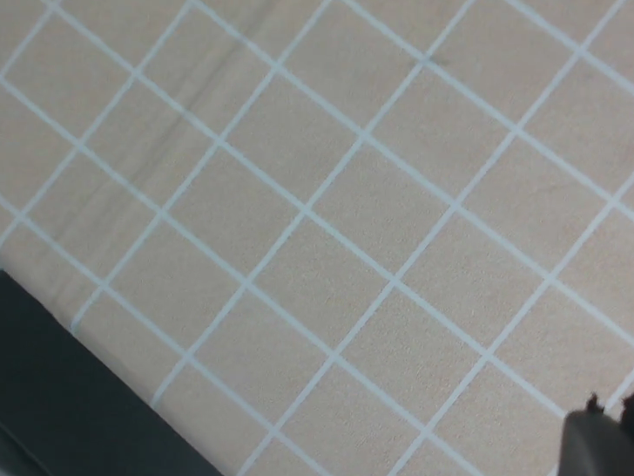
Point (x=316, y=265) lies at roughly 13 inches from the camera.
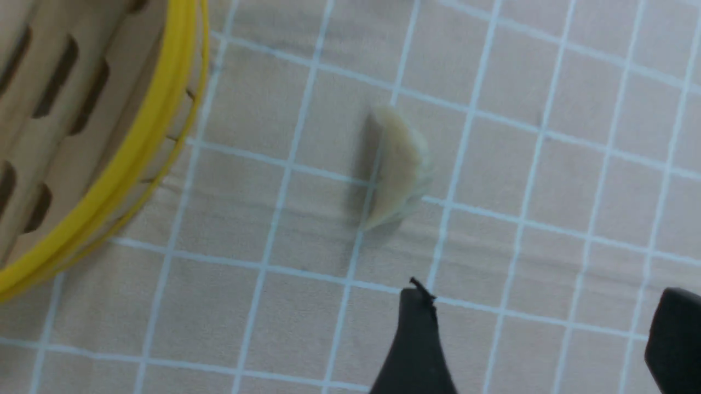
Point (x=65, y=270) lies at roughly 8 inches from the camera.
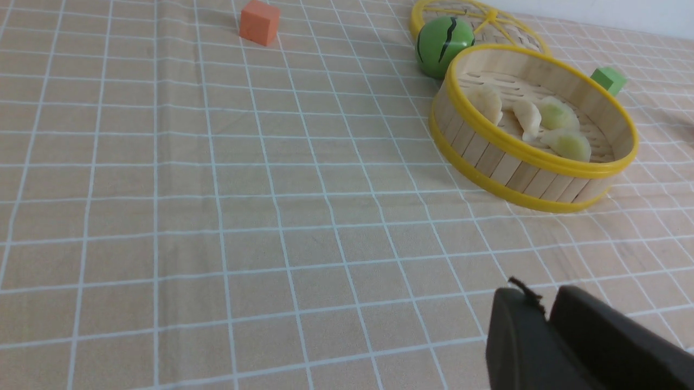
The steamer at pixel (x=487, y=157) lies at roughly 19 inches from the camera.
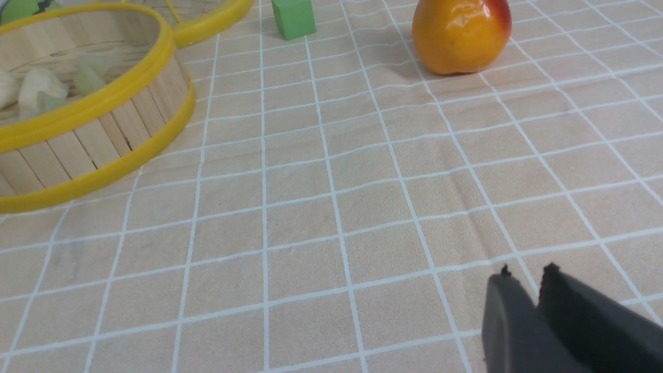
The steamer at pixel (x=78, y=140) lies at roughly 13 inches from the camera.
